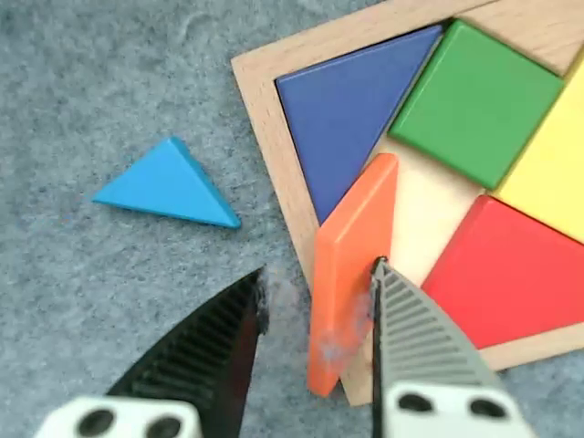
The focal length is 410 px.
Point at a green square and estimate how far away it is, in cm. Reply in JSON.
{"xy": [479, 99], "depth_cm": 11.6}
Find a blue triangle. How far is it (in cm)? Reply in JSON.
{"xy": [165, 182], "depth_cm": 12.7}
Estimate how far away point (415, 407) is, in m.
0.078
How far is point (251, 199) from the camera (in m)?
0.137
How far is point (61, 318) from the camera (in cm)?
15.0
